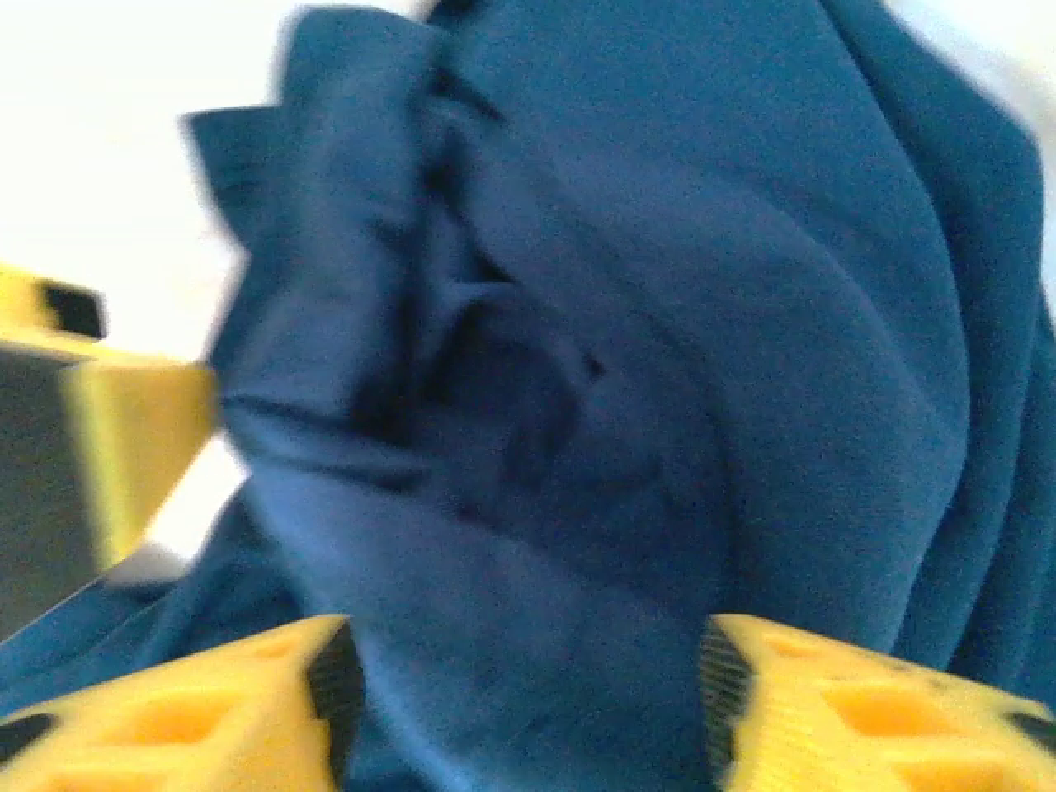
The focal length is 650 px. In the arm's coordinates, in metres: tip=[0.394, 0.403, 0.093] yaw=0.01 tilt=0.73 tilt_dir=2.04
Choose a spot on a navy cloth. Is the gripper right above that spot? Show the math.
Navy cloth: at (636, 325)
Spot straight below the gripper: (582, 625)
Offset right in the picture ≈ 0.011 m
Offset up in the picture ≈ 0.056 m
Picture right, in the arm's axes = (cos(yaw), sin(yaw)) = (cos(0.01), sin(0.01)) = (1.000, 0.010)
Picture up, in the arm's axes = (-sin(yaw), cos(yaw)) = (-0.010, 1.000)
Move = offset right × picture right + offset up × picture up = 0.011 × (1.000, 0.010) + 0.056 × (-0.010, 1.000) = (0.010, 0.056) m
Target = tip + move = (0.394, 0.403) + (0.010, 0.056) = (0.404, 0.459) m
Length of the move = √(0.010² + 0.056²) = 0.057 m
Lined up (within 0.02 m)? 0.057 ≥ 0.02, so no
